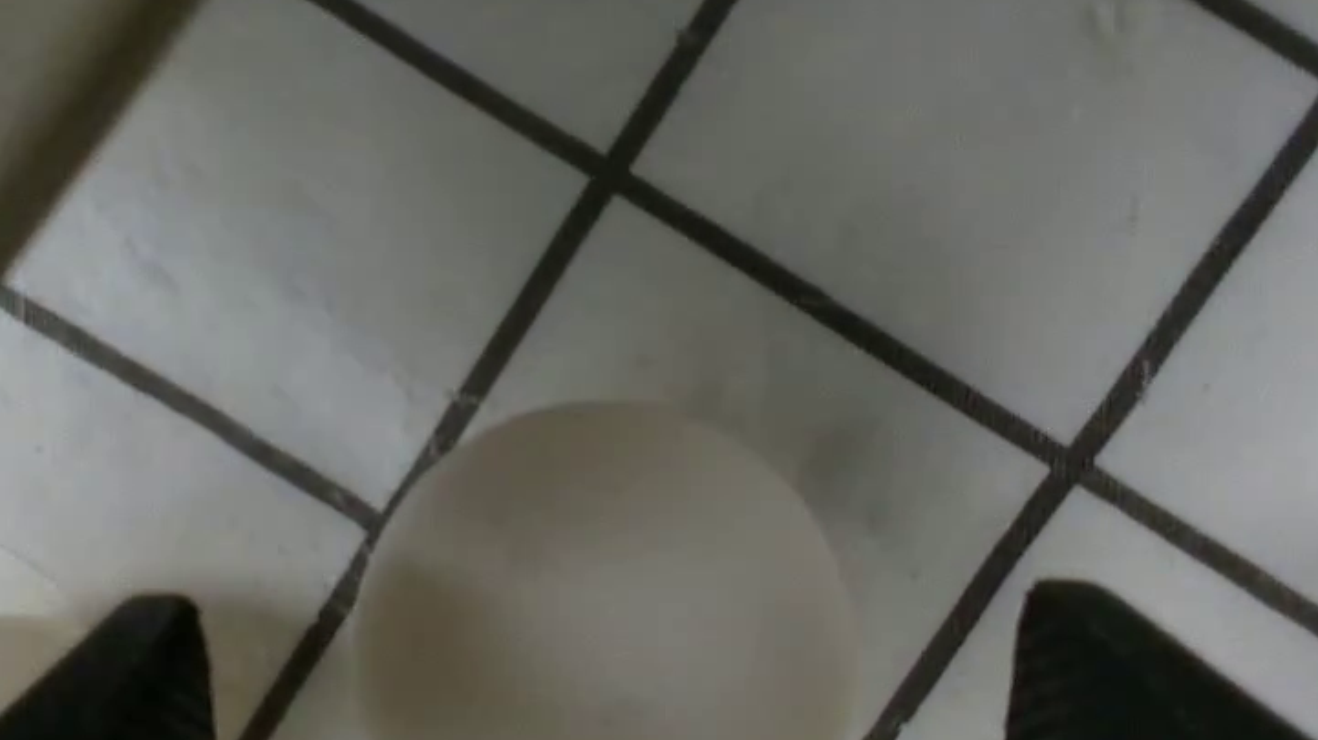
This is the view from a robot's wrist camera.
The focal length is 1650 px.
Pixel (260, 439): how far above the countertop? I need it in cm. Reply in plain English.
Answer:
Measured up from the countertop, pixel (260, 439) is at 0.0 cm.
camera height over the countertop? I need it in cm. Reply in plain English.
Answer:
The camera is 14.6 cm above the countertop.
